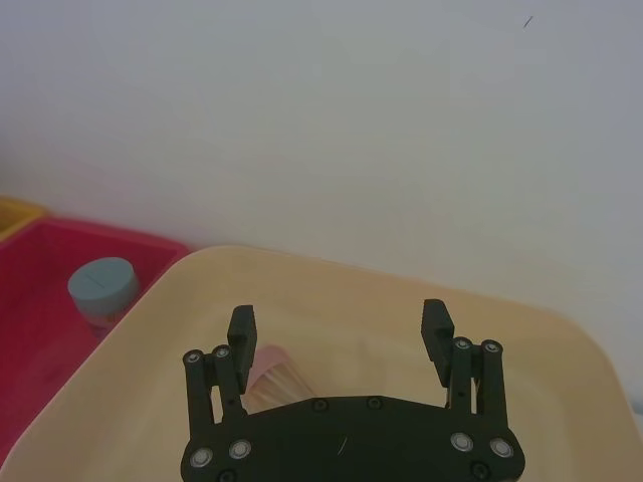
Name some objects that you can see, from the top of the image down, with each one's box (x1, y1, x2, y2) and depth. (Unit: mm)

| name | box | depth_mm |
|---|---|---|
| yellow plastic bin | [0, 196, 46, 242] | 415 |
| red plastic bin | [0, 218, 189, 465] | 363 |
| beige plastic bin | [0, 247, 643, 482] | 296 |
| jar with blue lid | [67, 257, 140, 339] | 304 |
| pink brush | [243, 345, 315, 413] | 322 |

